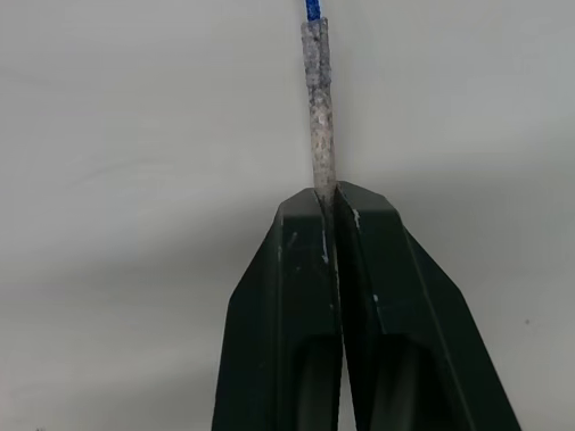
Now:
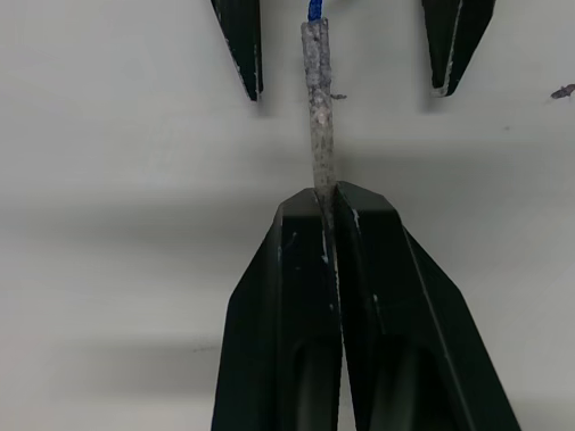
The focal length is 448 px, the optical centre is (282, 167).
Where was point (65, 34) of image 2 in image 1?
out of view
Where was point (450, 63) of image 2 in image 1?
moved
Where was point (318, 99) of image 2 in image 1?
moved
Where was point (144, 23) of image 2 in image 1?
out of view
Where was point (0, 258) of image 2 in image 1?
out of view
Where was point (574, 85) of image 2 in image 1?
out of view
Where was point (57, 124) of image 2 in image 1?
out of view
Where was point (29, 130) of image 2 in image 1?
out of view
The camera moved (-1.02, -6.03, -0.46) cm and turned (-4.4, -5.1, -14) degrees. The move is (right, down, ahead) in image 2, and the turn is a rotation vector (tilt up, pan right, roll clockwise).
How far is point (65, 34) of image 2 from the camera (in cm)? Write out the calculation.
Same point in image 1: out of view, so can't triangulate
Depth ~ 11.9 cm
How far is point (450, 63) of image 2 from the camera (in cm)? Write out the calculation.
Same point in image 1: it moved, so can't triangulate
Depth ~ 9.9 cm
